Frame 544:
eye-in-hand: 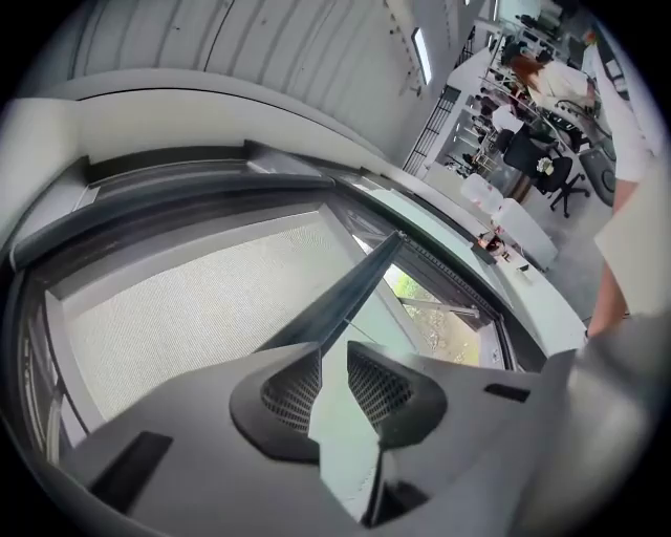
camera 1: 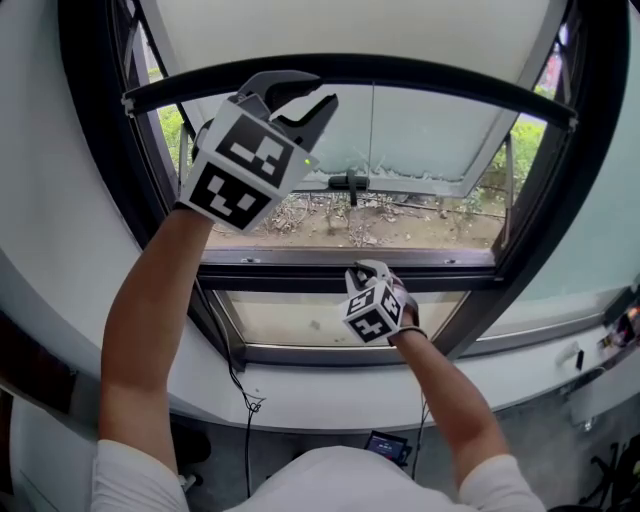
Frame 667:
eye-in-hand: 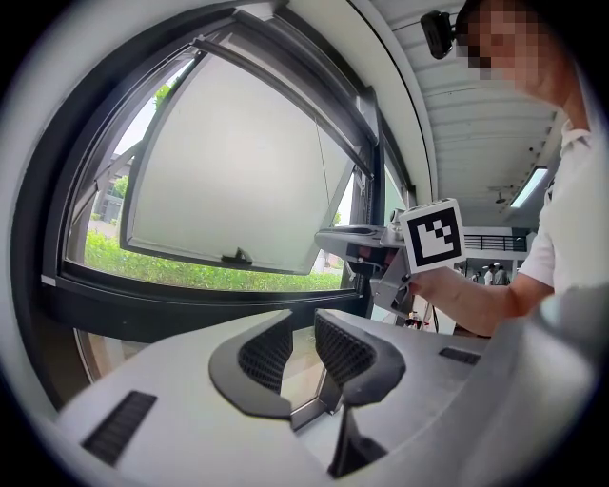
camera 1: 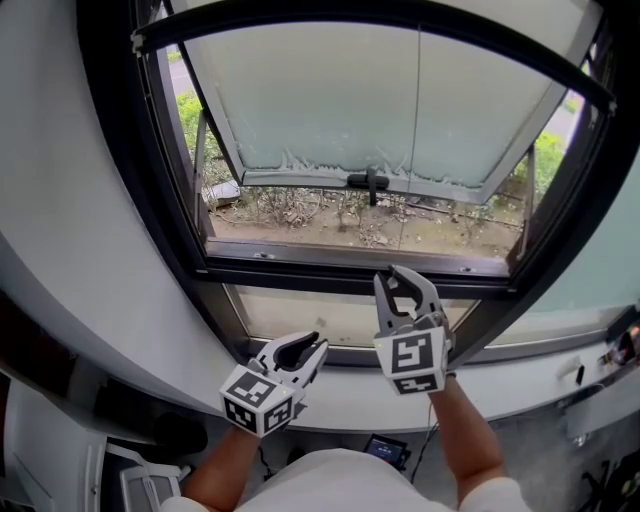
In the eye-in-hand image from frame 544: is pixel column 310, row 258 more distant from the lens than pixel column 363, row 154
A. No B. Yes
A.
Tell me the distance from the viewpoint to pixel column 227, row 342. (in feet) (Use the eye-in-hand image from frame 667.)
0.2 feet
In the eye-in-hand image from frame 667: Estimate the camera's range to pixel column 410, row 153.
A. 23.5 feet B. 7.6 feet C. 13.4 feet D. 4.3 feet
D.
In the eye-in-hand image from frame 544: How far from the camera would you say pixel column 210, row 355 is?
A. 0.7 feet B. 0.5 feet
A.
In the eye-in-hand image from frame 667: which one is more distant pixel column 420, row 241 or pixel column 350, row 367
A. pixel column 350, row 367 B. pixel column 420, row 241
B.
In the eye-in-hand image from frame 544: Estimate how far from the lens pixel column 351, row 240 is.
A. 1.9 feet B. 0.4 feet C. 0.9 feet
A.
